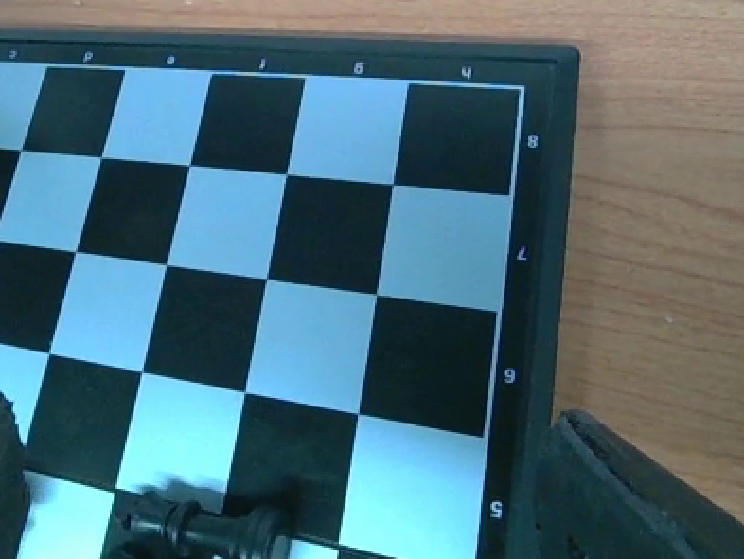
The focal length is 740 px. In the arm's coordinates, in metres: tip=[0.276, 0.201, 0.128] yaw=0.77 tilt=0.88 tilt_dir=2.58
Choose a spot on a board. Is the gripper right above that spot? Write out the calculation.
Board: at (248, 271)
Spot straight below the gripper: (400, 450)
Error right in the picture ≈ -0.040 m
Error up in the picture ≈ 0.049 m
Picture right, in the arm's axes = (cos(yaw), sin(yaw)) = (cos(0.77), sin(0.77)) = (0.718, 0.696)
Picture up, in the arm's axes = (-sin(yaw), cos(yaw)) = (-0.696, 0.718)
Move = error right * picture right + error up * picture up = -0.040 * (0.718, 0.696) + 0.049 * (-0.696, 0.718) = (-0.063, 0.007) m
New position = tip + move = (0.276, 0.201) + (-0.063, 0.007) = (0.213, 0.208) m
Length of the move = sqrt((-0.063)^2 + 0.007^2) = 0.063 m
Lined up (within 0.02 m)? 0.063 >= 0.02, so no
